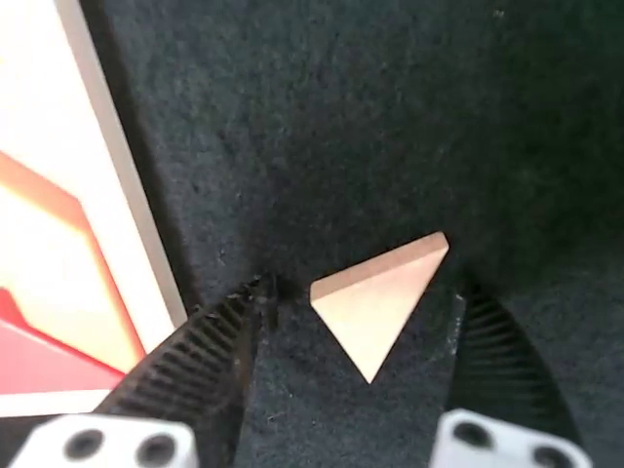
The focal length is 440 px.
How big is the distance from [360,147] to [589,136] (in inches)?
1.85

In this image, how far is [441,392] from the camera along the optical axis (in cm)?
13.3

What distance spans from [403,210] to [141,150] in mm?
59

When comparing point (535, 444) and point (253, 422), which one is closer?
point (535, 444)

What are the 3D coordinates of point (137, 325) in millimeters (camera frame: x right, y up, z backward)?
(-43, -25, -113)

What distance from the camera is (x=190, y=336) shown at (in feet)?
0.327

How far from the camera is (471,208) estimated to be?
101mm

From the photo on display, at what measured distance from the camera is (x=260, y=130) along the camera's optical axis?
3.66 inches

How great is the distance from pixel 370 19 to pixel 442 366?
94 millimetres

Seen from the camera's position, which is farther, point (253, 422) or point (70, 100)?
point (253, 422)

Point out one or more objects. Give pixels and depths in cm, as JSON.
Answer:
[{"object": "small tan triangle", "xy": [375, 307], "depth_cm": 11.4}]

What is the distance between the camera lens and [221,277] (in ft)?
0.371

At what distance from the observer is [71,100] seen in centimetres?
8.7

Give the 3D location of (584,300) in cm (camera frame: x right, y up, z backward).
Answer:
(7.1, -1.9, -11.3)

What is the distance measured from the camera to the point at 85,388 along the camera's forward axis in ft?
0.399

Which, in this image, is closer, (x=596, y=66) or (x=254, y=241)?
(x=596, y=66)

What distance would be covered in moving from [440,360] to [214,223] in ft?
0.243

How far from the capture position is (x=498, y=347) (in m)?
0.096
